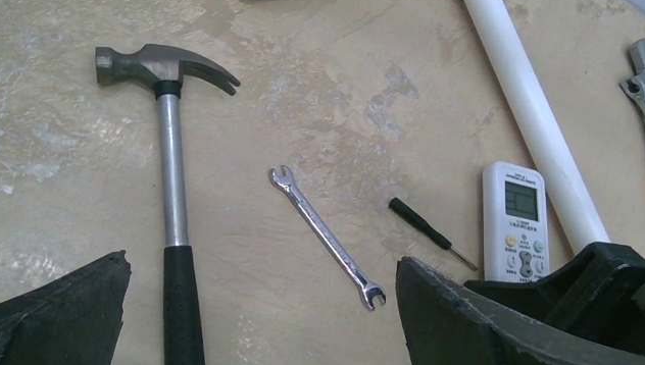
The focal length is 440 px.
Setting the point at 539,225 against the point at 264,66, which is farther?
the point at 539,225

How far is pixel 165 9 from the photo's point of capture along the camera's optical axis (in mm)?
270

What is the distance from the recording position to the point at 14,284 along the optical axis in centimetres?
19.9

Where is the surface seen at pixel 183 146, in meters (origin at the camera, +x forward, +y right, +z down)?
(0.252, -0.082, -0.021)

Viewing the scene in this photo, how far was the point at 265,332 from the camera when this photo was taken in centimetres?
24.4

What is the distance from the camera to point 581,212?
33.9cm

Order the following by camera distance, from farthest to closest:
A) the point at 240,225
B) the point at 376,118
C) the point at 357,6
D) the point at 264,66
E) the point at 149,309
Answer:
1. the point at 357,6
2. the point at 376,118
3. the point at 264,66
4. the point at 240,225
5. the point at 149,309

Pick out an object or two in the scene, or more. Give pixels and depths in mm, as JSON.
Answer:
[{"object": "small spanner", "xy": [327, 237], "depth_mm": 272}, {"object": "black screwdriver", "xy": [429, 232], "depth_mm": 303}, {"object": "hammer", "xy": [171, 199], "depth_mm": 229}]

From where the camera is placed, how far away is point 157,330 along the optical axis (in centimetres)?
22.1

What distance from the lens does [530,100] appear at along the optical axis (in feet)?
1.15

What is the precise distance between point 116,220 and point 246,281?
0.08 metres

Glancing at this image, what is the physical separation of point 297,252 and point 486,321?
7.06 inches

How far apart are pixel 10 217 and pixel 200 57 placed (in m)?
0.13

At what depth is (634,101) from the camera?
442mm

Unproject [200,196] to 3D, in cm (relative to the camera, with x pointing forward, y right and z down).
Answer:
(24.9, -7.1, 0.8)

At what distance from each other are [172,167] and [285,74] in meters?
0.10

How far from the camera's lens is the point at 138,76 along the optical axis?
0.787 feet

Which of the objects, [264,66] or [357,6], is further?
[357,6]
